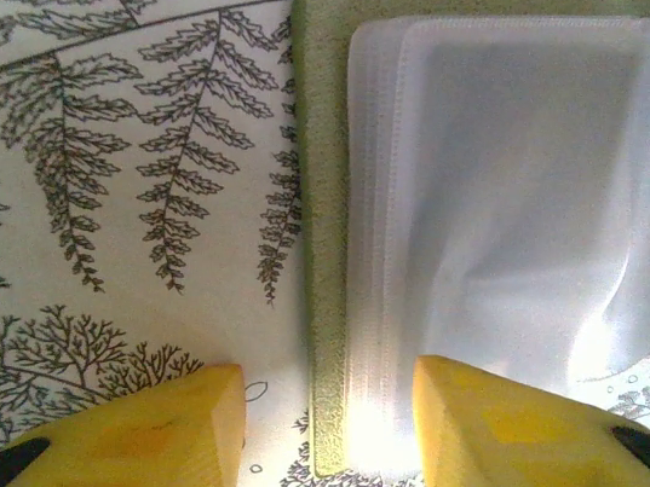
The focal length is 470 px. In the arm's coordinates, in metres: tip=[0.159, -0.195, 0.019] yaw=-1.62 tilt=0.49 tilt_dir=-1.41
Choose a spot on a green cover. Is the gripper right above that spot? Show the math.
Green cover: at (322, 220)
Spot straight below the gripper: (314, 363)
Offset right in the image ≈ 0.001 m
Offset up in the image ≈ 0.032 m
Image right, in the arm's axes = (cos(yaw), sin(yaw)) = (cos(-1.62), sin(-1.62)) = (-0.049, -0.999)
Image up, in the arm's axes = (-sin(yaw), cos(yaw)) = (0.999, -0.049)
Move = offset right × image right + offset up × image up = 0.001 × (-0.049, -0.999) + 0.032 × (0.999, -0.049) = (0.032, -0.003) m
Target = tip + move = (0.159, -0.195) + (0.032, -0.003) = (0.191, -0.198) m
Length of the move = √(0.032² + (-0.003)²) = 0.032 m
Lined up (within 0.02 m)? 0.032 ≥ 0.02, so no
